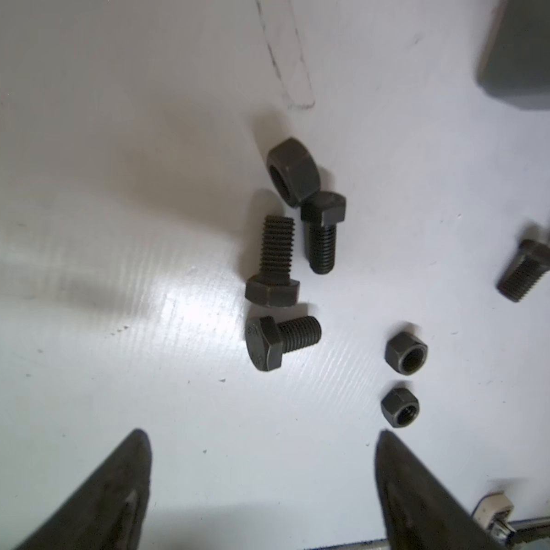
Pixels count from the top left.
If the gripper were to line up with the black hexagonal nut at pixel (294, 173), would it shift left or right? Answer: Right.
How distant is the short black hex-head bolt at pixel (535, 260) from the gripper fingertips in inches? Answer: 7.2 inches.
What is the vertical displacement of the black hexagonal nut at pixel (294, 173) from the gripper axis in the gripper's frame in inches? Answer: Up by 2.7 inches.
